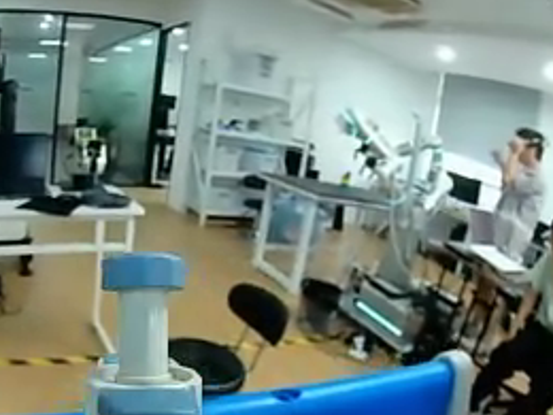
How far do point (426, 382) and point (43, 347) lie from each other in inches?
80.12

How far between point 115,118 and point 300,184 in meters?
3.273

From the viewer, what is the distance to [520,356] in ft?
6.841

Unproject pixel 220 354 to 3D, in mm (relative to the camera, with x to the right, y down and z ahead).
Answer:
(-182, 490, 1450)

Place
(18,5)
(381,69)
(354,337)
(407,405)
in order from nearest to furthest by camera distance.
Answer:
(407,405) → (354,337) → (18,5) → (381,69)

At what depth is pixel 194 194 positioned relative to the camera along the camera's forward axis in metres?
4.784

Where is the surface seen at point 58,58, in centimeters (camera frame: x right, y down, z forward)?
(-250.4, -199.5, 497.7)

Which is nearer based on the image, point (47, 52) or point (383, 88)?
point (47, 52)

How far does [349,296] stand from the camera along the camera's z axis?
9.718 feet

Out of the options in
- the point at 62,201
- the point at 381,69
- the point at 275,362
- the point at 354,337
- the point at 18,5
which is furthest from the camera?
the point at 381,69

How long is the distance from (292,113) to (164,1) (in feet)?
7.132

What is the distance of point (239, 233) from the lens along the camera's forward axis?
4.492m

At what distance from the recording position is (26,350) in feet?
5.795

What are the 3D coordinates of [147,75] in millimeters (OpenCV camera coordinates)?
(-1566, -1798, 5669)

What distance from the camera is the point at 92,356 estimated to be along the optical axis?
1.865 meters

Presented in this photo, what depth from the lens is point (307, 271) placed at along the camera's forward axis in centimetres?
382.4

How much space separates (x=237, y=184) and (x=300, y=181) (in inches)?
51.81

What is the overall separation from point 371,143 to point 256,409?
2820 millimetres

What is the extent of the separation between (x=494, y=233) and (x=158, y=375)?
290.8 cm

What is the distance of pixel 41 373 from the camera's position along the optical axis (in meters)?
1.635

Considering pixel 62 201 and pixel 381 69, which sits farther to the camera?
pixel 381 69

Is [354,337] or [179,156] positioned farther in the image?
[179,156]

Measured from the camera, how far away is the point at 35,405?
1.422 m
